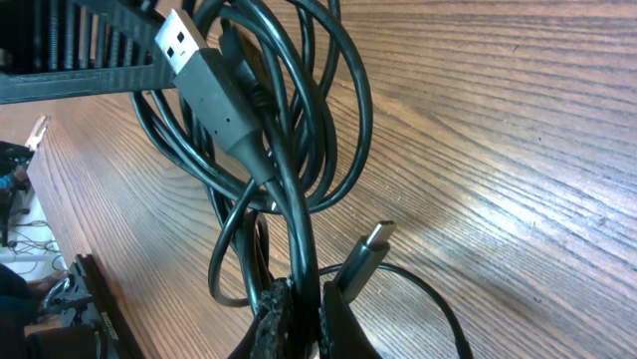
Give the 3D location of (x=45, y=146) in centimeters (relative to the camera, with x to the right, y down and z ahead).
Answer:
(-57.1, -6.7, 67.5)

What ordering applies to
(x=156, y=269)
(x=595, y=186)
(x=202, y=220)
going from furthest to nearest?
1. (x=156, y=269)
2. (x=202, y=220)
3. (x=595, y=186)

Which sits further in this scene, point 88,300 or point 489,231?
point 88,300

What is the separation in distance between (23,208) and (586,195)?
3.768 meters

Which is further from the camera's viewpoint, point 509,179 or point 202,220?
point 202,220

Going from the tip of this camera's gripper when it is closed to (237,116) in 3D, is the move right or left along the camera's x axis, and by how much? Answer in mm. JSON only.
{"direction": "left", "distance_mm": 26}

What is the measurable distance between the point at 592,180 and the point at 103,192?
577mm

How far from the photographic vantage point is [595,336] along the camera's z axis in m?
0.170

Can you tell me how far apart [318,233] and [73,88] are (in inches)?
7.76

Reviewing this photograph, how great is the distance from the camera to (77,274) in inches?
17.32

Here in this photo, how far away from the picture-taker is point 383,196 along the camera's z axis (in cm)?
24.9

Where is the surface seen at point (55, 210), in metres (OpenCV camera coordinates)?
(-0.471, 0.060, 0.578)

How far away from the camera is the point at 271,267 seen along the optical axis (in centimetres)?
29.3

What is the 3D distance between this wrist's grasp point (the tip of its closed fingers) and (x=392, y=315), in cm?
15.7

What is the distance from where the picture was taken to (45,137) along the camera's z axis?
2.252 feet

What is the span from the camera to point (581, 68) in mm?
197

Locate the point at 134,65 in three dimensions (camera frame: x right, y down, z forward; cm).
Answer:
(-7.1, -4.4, 12.5)

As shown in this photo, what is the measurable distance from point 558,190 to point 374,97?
0.477 ft

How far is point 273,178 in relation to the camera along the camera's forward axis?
0.106 m

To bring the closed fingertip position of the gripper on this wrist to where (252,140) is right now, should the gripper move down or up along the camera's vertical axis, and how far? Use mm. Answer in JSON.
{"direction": "up", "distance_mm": 47}

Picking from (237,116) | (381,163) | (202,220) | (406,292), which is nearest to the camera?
(237,116)

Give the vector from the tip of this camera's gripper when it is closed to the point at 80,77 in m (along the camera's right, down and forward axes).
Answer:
(-0.088, -0.073, 0.025)

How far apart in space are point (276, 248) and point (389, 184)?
0.392ft

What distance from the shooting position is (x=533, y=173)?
0.655 feet

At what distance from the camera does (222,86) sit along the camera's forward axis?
0.109 meters
